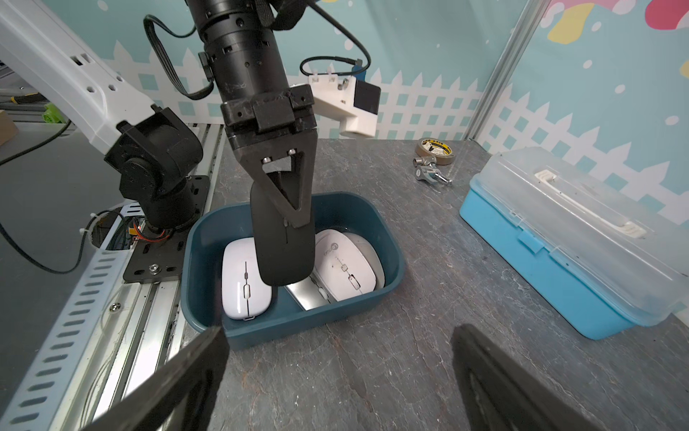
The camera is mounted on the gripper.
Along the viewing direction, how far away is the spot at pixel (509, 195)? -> 0.380 metres, roughly.
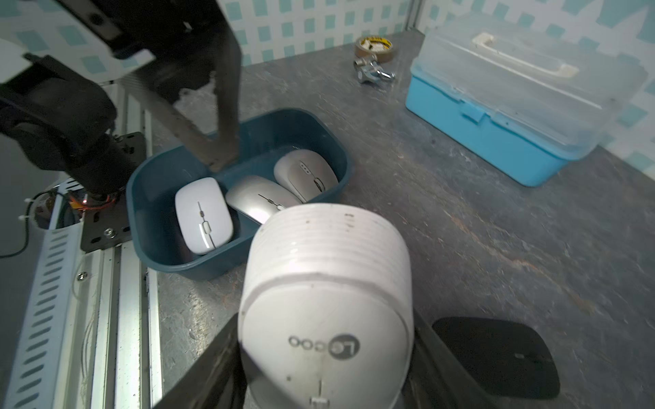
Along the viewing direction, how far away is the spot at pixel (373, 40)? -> 0.578 metres, roughly.
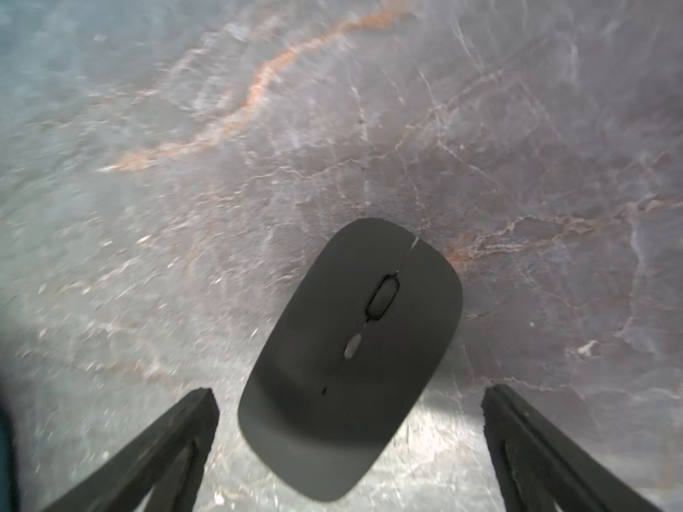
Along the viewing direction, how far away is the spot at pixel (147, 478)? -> 0.067 metres, roughly.
